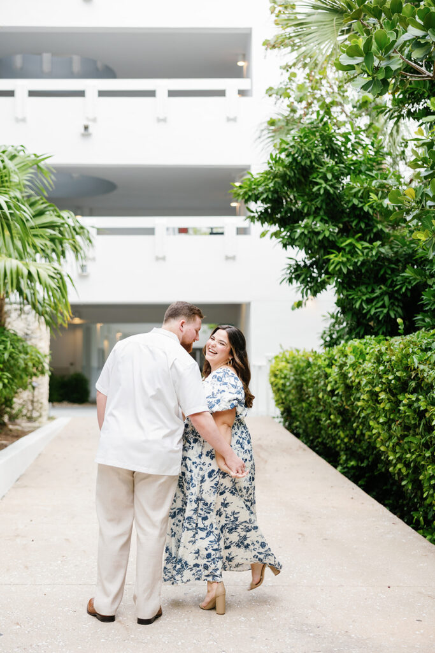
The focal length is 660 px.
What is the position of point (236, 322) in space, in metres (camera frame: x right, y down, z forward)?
(0.50, -0.09, 17.12)

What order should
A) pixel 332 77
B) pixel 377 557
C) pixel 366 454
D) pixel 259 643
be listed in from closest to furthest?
pixel 259 643 < pixel 377 557 < pixel 366 454 < pixel 332 77

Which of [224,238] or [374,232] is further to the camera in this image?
[224,238]

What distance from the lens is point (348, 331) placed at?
8.58 meters

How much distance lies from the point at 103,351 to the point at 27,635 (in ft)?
47.2

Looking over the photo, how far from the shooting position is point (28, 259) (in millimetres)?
7766

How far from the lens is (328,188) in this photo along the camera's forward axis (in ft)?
24.5

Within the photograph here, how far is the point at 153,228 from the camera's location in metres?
14.9

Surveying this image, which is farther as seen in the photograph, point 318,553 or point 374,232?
point 374,232

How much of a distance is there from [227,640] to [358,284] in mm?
5068

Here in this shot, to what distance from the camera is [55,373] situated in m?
18.3

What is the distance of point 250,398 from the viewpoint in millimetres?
3855

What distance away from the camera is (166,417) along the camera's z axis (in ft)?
11.0

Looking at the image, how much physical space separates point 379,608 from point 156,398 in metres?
1.72

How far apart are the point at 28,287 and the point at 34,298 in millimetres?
668

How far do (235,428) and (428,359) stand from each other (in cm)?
168

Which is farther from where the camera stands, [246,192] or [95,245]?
[95,245]

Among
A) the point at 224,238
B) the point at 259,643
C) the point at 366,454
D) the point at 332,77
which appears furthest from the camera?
the point at 224,238

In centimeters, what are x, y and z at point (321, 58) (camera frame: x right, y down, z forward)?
(106, -271, 669)

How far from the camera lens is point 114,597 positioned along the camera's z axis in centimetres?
343

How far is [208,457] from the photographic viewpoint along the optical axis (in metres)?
3.51

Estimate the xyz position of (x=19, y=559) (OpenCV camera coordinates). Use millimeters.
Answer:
(-1354, 1592, 4516)

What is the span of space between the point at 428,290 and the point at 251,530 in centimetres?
299
